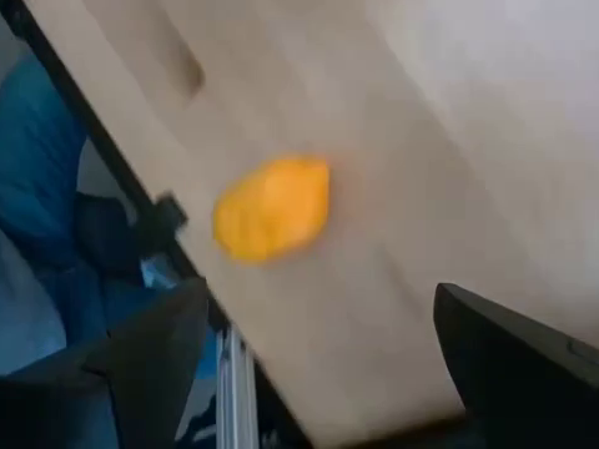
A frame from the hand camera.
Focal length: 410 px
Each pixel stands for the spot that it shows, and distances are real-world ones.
Q: Estimate the distance that separates the spot at pixel (360, 331) and the spot at pixel (189, 137).
A: 16.3 cm
Q: Compare the depth of the spot at pixel (335, 64) and the spot at pixel (189, 137). Which is farther?
A: The spot at pixel (189, 137)
Q: At what distance from the camera does the spot at pixel (238, 316) appear?
A: 28.3 cm
Q: Distance from camera to the spot at pixel (564, 162): does it exceed 9 cm?
A: Yes
Q: How far from the spot at pixel (245, 74) is the spot at pixel (238, 316)?
A: 15.9 cm
